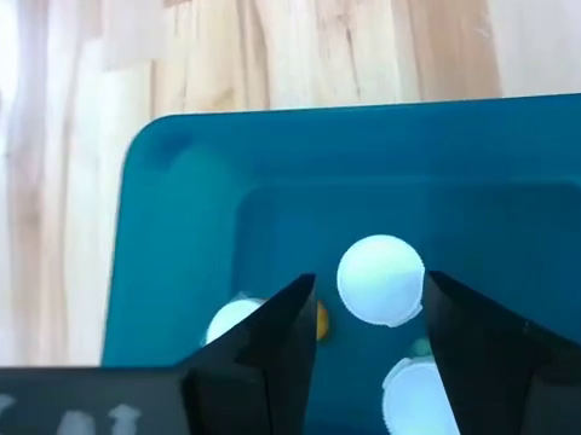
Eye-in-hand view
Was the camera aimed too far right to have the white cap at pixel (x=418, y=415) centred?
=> no
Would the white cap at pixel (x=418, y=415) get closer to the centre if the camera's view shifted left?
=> no
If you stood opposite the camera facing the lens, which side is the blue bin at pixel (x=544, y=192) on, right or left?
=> left
